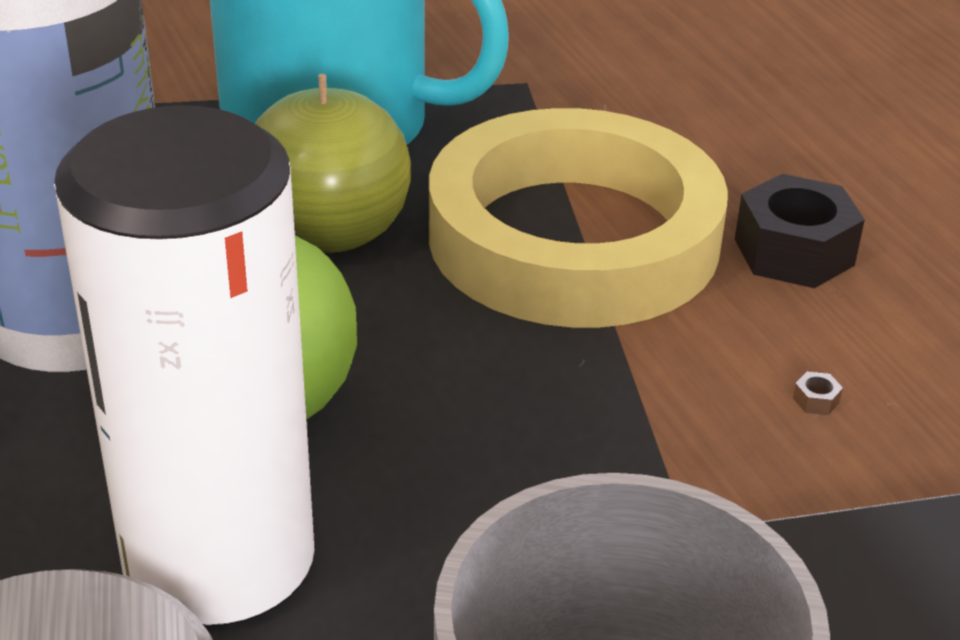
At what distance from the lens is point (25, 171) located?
443 mm

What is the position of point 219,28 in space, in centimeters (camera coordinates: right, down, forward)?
(-9.9, -11.1, 57.5)

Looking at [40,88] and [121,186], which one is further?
[40,88]

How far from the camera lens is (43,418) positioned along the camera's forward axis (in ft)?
1.548

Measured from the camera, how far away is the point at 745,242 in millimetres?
546

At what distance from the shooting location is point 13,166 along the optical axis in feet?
1.450

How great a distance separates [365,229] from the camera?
524mm

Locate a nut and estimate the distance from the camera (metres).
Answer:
(819, 386), 0.489 metres

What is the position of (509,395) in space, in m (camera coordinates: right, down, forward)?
(0.009, 0.024, 0.486)

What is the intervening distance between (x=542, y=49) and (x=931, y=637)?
13.94 inches

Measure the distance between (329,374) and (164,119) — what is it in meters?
0.115

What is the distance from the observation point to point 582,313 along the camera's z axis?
51.1 centimetres

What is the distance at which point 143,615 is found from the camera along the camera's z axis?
1.195ft

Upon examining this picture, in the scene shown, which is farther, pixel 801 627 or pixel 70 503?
pixel 70 503

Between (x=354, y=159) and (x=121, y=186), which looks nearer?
(x=121, y=186)

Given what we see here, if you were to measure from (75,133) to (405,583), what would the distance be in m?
0.162

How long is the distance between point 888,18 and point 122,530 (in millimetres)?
465

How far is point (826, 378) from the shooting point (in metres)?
0.486
